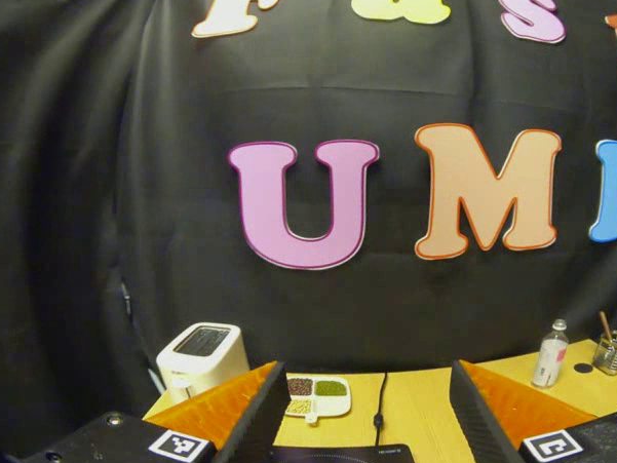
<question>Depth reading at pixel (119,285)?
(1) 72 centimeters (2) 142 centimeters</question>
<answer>1</answer>
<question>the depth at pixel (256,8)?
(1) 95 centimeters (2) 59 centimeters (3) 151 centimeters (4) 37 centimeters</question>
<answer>2</answer>
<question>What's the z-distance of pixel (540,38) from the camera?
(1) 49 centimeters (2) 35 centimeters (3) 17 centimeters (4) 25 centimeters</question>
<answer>1</answer>
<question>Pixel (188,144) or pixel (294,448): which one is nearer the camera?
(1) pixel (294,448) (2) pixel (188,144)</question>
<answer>1</answer>
